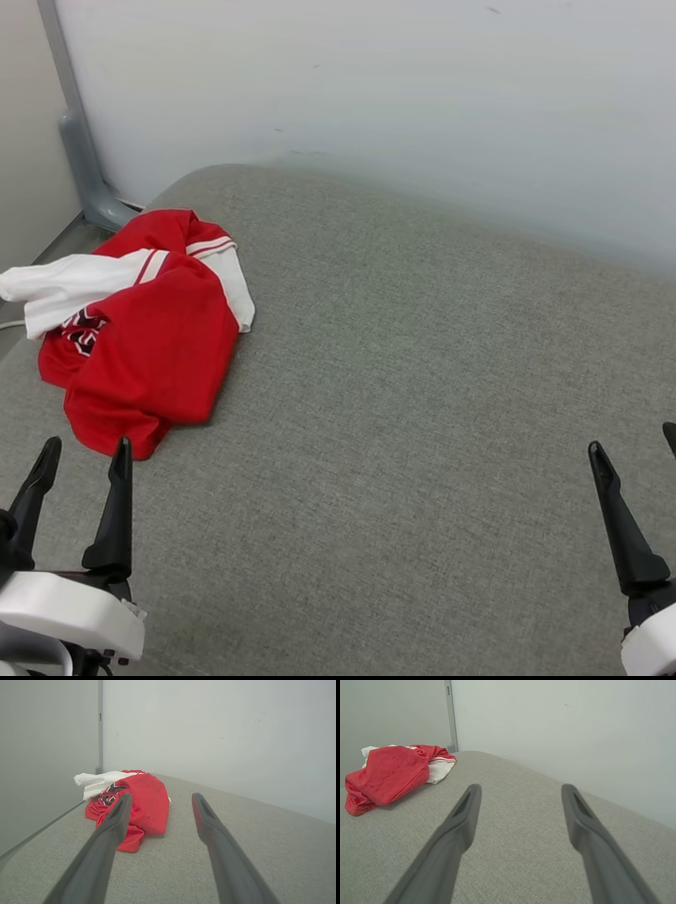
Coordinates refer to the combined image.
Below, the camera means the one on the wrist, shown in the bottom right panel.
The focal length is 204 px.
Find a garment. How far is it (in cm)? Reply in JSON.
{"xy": [391, 771], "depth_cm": 39.2}
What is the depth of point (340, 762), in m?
0.74
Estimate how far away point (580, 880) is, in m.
0.26
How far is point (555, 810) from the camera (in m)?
0.39
